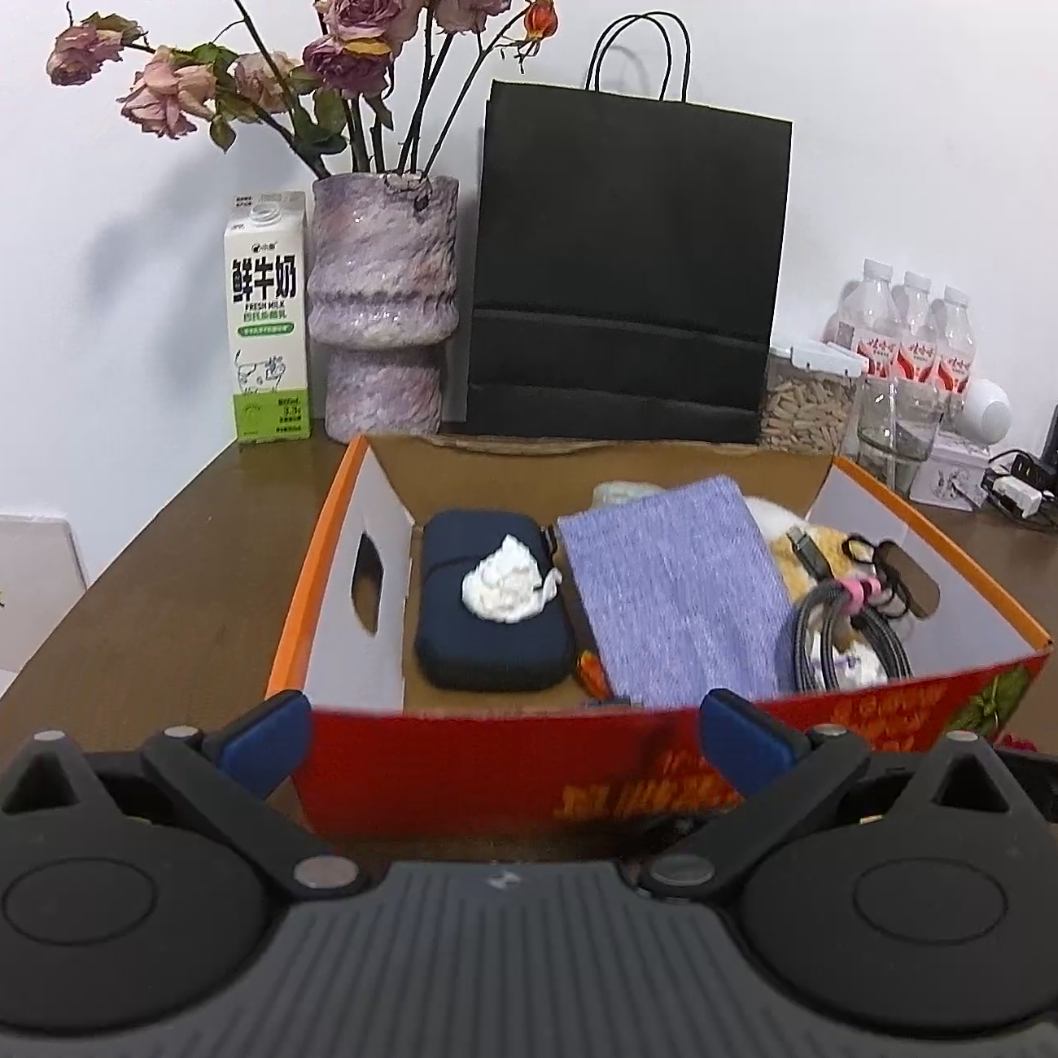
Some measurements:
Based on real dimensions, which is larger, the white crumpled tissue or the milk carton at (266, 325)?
the milk carton
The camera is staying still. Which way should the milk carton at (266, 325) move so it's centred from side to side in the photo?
right
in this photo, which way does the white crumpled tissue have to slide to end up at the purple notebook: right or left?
right
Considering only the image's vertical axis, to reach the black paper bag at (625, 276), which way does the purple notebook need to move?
up
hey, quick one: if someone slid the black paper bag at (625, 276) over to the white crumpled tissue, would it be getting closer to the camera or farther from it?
closer
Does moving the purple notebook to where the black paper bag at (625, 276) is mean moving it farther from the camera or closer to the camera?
farther
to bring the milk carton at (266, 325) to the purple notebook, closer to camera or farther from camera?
closer
